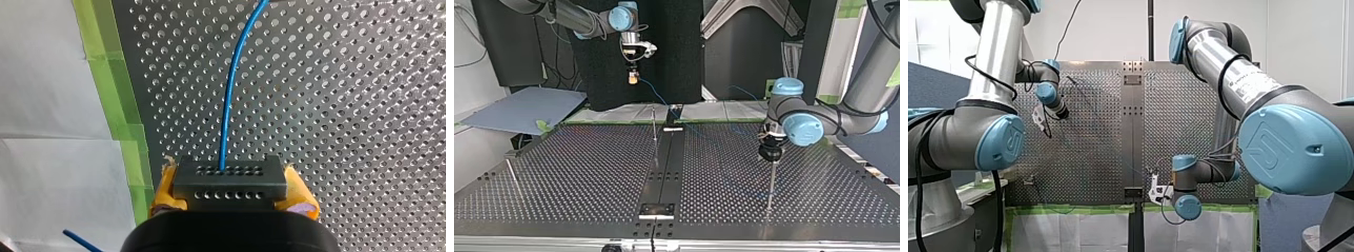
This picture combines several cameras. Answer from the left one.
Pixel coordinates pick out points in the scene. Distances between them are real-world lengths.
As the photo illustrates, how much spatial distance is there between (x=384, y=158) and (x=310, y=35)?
203mm

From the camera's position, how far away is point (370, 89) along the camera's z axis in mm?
399

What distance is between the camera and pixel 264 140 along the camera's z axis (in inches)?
17.55

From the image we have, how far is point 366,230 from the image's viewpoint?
1.634 feet

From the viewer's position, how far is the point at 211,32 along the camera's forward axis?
388 millimetres

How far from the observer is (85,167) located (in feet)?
1.663

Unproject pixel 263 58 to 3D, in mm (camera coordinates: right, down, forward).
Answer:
(49, -96, 395)

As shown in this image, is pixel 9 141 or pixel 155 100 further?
pixel 9 141

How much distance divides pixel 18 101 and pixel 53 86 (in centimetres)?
6.8

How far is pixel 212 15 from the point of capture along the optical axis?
0.378m

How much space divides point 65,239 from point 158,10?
471 mm

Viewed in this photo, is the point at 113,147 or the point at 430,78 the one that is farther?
the point at 113,147

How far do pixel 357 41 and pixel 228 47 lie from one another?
15.2 cm

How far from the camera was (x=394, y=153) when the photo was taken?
0.435 meters

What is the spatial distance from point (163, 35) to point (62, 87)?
16.7 centimetres

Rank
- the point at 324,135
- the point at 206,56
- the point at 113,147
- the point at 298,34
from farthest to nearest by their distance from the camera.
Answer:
the point at 113,147 > the point at 324,135 > the point at 206,56 > the point at 298,34

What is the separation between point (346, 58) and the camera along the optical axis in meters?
0.385

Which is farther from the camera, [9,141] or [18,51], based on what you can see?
[9,141]

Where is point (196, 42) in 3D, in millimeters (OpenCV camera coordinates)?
(-35, -115, 395)

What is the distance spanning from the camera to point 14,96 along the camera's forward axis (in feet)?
1.515

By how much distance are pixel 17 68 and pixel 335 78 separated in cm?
42.8

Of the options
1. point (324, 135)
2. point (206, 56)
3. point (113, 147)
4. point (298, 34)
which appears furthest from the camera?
point (113, 147)

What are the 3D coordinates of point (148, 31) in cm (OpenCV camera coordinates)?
(-9.4, -12.9, 39.4)
